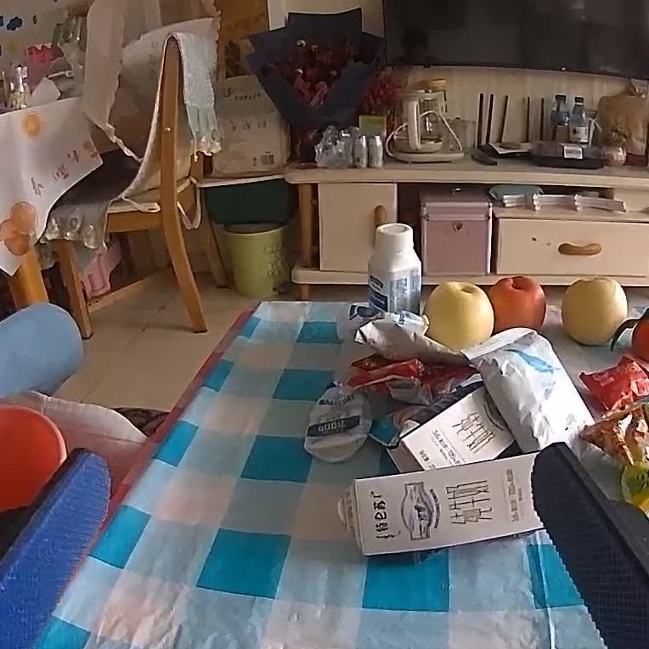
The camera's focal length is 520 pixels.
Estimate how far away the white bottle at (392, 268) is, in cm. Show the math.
True size ≈ 5.6 cm
Edge pixels: (368, 268), (420, 268)
Apparent size = 420 - 368 = 52 px
Distance = focal length × true size / apparent size = 520 × 5.6 / 52 = 56.0 cm
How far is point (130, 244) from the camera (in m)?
2.046
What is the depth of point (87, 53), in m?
1.239
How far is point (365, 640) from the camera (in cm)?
27.0
